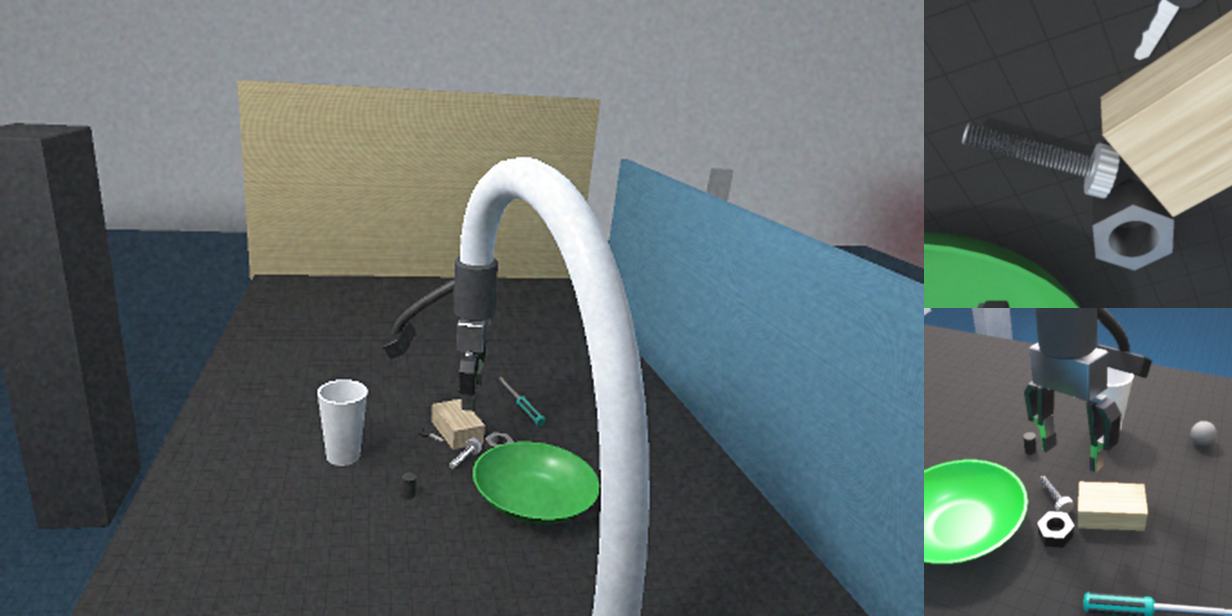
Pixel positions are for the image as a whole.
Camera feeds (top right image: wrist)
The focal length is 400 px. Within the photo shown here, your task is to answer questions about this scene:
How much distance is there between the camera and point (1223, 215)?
21.4 centimetres

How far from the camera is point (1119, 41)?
16.1 cm

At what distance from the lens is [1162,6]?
0.490 ft

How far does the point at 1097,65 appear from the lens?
0.167 meters

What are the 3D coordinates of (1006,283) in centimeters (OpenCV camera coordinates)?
(-4.0, 7.4, 24.0)

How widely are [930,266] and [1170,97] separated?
168 millimetres

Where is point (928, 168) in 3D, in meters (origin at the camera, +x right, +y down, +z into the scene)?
(-0.071, 0.007, 0.200)

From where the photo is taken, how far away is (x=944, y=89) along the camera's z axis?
176mm

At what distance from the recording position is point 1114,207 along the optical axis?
7.51 inches

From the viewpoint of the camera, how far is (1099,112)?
0.180m

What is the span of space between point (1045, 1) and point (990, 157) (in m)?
0.079

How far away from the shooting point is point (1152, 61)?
16.6 centimetres

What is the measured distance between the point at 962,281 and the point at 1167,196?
138mm

